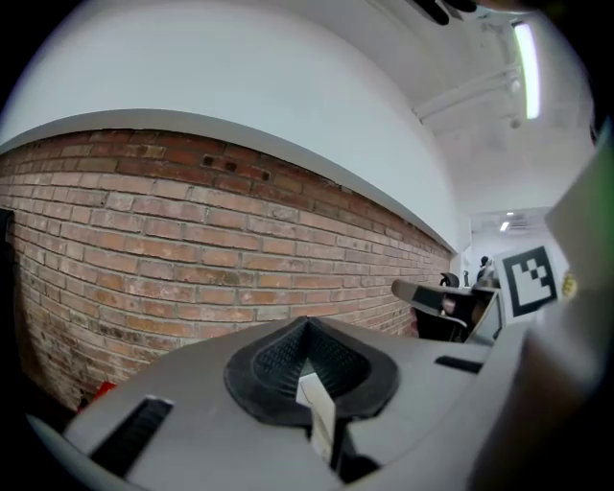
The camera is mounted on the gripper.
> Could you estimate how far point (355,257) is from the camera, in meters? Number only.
0.651
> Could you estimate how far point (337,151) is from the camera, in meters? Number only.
0.423
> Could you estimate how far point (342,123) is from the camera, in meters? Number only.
0.438
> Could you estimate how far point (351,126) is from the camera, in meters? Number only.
0.462
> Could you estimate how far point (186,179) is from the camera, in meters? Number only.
0.337
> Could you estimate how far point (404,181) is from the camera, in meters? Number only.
0.642
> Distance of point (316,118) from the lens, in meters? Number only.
0.384
